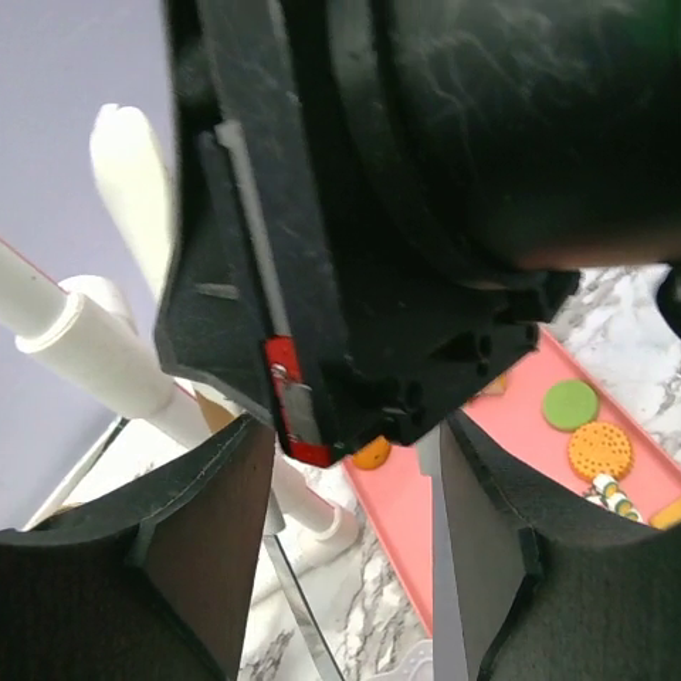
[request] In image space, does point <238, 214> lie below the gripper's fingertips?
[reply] no
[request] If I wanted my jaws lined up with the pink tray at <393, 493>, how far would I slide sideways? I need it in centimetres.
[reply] 1.8 cm to the right
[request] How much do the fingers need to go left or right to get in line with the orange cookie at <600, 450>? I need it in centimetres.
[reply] 17.6 cm to the right
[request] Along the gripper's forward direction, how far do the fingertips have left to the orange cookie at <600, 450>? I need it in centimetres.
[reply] 13.2 cm
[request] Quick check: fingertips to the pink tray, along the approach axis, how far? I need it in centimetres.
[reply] 13.2 cm
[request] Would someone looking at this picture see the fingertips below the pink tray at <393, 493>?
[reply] no
